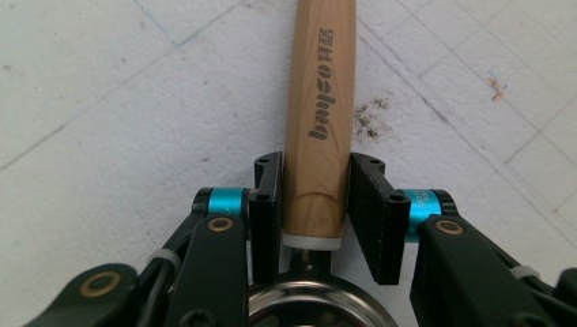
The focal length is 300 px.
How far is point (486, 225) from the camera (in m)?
0.111
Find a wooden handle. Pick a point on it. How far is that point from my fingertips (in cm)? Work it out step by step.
Where the fingertips would meet: pixel (313, 183), depth ≈ 11.4 cm
Wooden handle: pixel (319, 117), depth ≈ 8.8 cm
Ahead = object depth - fingertip depth = 8.8 - 11.4 = -2.6 cm
Right of the fingertips ≈ -0.1 cm
Down from the fingertips ≈ -2.1 cm
Total distance = sqrt(ahead^2 + right^2 + down^2) = sqrt((-2.6)^2 + (-0.1)^2 + (-2.1)^2) = 3.3 cm
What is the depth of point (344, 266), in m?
0.099
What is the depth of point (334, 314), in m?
0.083
